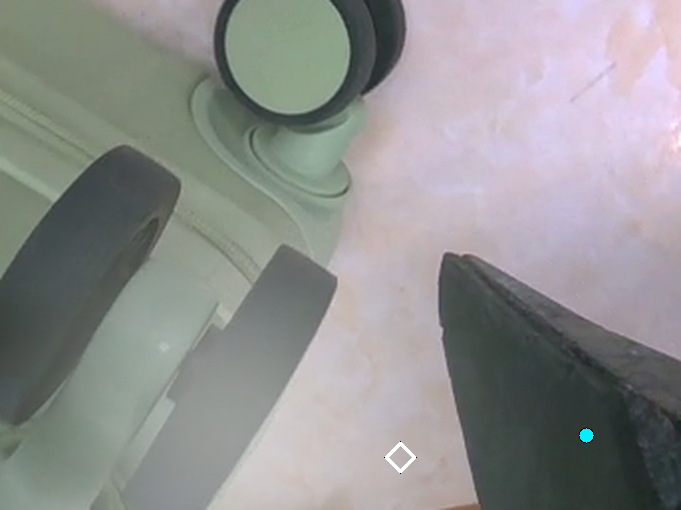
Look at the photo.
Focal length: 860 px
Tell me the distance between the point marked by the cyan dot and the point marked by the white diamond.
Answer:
0.321 m.
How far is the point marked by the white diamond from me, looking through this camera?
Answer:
0.417 m.
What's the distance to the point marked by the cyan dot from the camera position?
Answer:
0.104 m.
